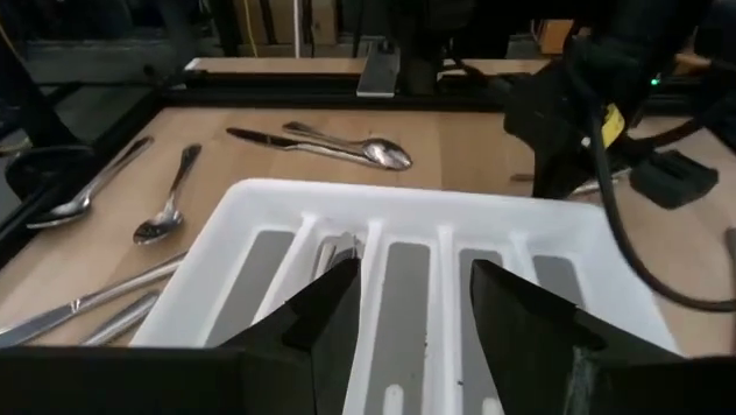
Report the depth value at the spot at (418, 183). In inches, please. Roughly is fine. 15in
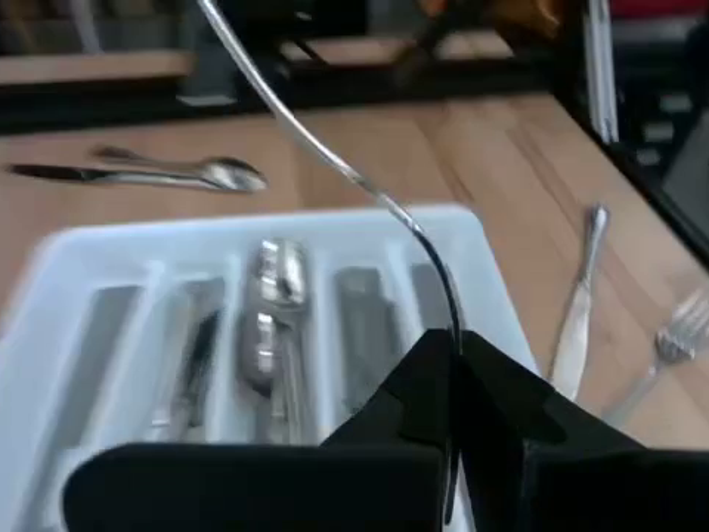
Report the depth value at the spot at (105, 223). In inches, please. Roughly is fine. 17in
